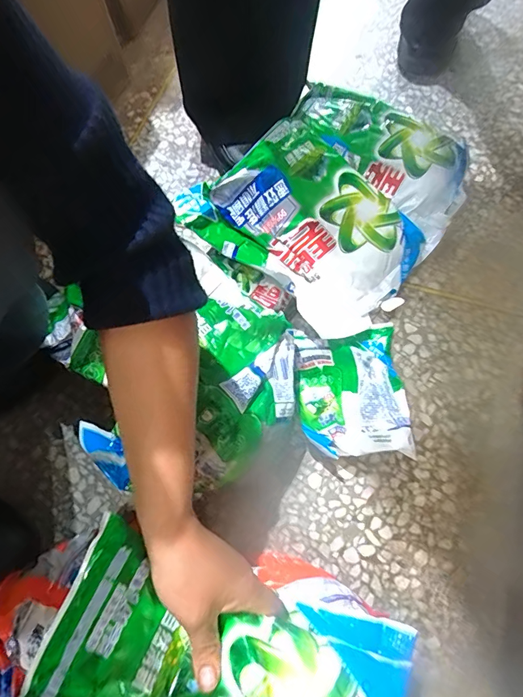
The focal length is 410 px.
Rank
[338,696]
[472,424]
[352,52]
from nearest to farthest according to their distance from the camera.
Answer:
[338,696] → [472,424] → [352,52]

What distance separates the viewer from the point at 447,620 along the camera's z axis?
0.412 m

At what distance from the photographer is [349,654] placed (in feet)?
0.957

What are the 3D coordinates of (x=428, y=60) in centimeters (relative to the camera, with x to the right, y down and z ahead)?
(27.5, -47.6, 67.0)

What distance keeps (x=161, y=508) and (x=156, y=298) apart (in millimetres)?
144

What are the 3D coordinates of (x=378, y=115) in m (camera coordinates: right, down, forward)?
(0.163, -0.323, 0.565)

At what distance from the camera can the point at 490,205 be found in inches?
23.14

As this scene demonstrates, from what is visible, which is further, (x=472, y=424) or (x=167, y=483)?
(x=472, y=424)

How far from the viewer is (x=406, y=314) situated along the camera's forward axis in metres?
0.533

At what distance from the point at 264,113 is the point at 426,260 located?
31.5 cm

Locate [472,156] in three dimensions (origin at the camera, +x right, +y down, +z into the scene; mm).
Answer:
(323, -294, 623)

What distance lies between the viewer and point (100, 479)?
1.559ft

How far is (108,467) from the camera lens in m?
0.377

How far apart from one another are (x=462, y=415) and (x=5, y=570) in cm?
50.6

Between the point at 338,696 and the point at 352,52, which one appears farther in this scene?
the point at 352,52

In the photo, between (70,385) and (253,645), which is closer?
(253,645)

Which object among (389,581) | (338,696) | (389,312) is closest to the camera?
(338,696)

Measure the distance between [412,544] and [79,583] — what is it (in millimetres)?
328

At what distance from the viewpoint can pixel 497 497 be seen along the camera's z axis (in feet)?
1.466

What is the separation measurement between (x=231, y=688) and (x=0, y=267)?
0.993ft

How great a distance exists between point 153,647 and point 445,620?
0.298 m

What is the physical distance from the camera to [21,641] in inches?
13.93

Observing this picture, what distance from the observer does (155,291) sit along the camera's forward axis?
10.36 inches
